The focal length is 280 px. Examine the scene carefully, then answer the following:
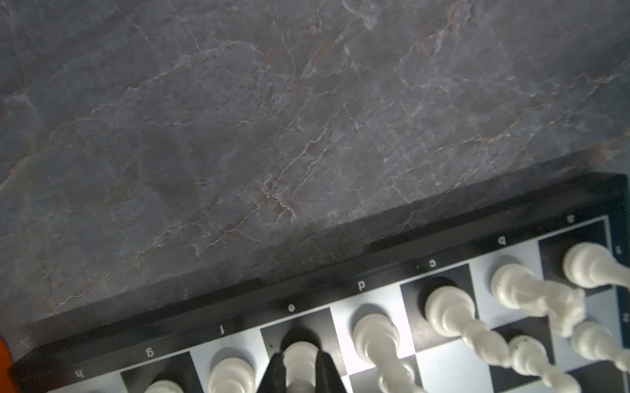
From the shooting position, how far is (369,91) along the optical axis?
0.127 metres

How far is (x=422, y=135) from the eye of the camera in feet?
0.431

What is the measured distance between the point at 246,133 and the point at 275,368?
8.9 cm

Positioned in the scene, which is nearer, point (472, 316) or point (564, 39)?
point (472, 316)

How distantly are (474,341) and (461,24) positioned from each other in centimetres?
12.3

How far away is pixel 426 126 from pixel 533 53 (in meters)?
0.057

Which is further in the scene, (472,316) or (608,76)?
(608,76)

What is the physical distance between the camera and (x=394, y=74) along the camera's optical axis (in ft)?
0.420

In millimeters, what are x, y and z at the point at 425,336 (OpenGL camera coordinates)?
(49, -58, -122)

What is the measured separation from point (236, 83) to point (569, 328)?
0.505 ft

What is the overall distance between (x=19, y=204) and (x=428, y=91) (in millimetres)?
191

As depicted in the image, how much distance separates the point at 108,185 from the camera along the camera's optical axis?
120mm

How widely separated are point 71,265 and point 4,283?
0.032 m

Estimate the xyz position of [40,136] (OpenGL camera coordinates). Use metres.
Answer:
(-0.120, 0.025, -0.116)

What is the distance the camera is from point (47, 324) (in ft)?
0.403

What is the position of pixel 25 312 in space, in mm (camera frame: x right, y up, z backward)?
(-137, -51, -121)

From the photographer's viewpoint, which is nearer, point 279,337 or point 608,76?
point 279,337

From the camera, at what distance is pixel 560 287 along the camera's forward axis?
9.8 centimetres

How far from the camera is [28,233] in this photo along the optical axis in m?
0.119

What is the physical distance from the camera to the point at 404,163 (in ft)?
0.433

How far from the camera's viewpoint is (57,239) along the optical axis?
0.394ft
